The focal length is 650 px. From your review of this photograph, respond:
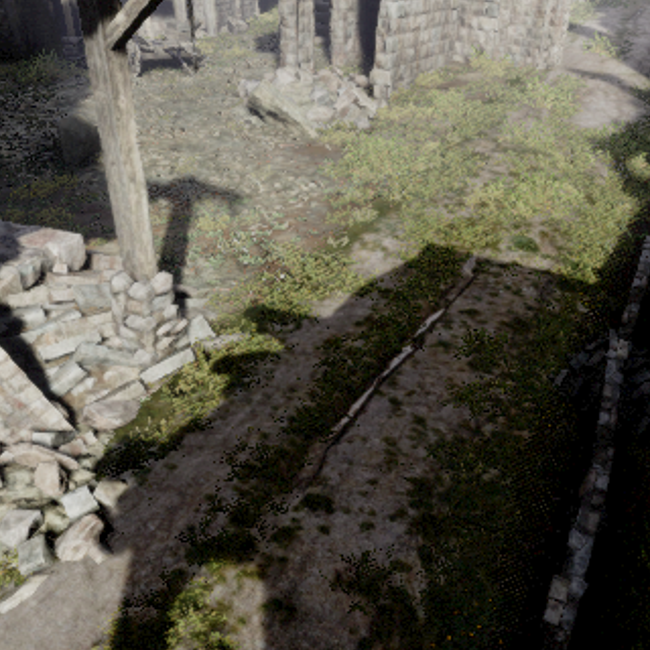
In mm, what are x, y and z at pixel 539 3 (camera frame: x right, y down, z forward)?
(6901, -10262, 20007)

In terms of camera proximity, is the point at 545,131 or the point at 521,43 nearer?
the point at 545,131

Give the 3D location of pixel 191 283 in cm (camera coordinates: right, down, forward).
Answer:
(-199, -65, 1099)

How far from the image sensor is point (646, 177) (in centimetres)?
1365

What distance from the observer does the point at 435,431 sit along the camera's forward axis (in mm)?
7674

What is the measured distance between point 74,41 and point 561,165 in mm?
17552

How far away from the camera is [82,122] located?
15.2m

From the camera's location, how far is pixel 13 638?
5.98m

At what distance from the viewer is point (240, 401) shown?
8344 mm

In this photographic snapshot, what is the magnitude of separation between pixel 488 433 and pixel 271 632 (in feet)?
10.9

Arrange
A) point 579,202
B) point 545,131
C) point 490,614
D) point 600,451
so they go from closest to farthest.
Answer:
point 490,614 → point 600,451 → point 579,202 → point 545,131

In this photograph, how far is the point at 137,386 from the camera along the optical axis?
861 cm

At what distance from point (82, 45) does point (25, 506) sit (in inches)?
822

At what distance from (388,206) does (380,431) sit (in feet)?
21.0

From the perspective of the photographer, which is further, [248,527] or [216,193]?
[216,193]

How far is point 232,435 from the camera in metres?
7.86

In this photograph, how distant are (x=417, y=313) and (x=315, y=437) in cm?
294

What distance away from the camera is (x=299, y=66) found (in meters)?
19.8

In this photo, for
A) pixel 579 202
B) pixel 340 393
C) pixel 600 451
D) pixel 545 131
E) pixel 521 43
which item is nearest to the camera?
pixel 600 451

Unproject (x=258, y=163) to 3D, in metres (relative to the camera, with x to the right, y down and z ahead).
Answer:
(-1.30, -3.55, 15.00)

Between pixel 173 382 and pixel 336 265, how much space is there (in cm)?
355

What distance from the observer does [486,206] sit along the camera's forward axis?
12766mm

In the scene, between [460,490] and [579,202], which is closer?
[460,490]
